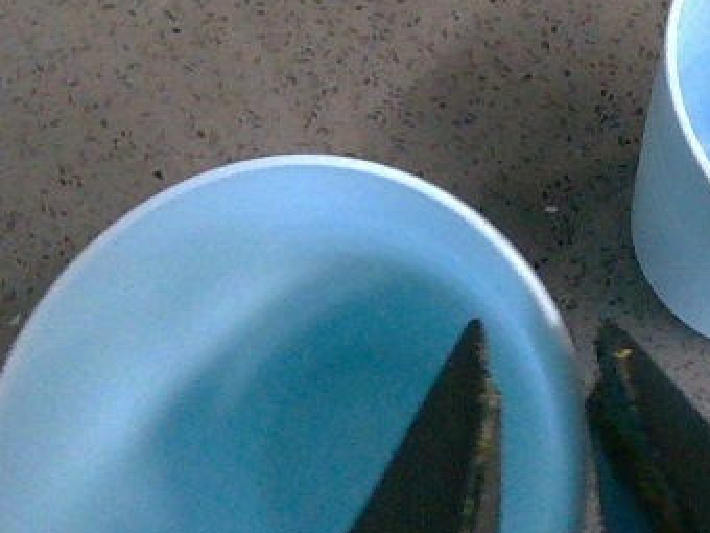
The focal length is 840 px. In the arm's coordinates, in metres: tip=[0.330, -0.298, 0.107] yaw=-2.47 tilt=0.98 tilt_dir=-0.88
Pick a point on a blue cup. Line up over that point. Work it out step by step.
Blue cup: pixel (207, 396)
Going straight down, the gripper lands at: (523, 332)
Offset right in the picture ~ -0.051 m
Offset up in the picture ~ 0.000 m
Picture right, in the arm's axes = (cos(yaw), sin(yaw)) = (cos(-2.47), sin(-2.47)) = (-0.783, -0.622)
Picture up, in the arm's axes = (-sin(yaw), cos(yaw)) = (0.622, -0.783)
Move = offset right * picture right + offset up * picture up = -0.051 * (-0.783, -0.622) + 0.000 * (0.622, -0.783) = (0.040, 0.032) m
New position = tip + move = (0.330, -0.298) + (0.040, 0.032) = (0.370, -0.266) m
Distance to move = sqrt(0.040**2 + 0.032**2) = 0.051 m
Lined up before moving (within 0.02 m)? 0.051 >= 0.02, so no
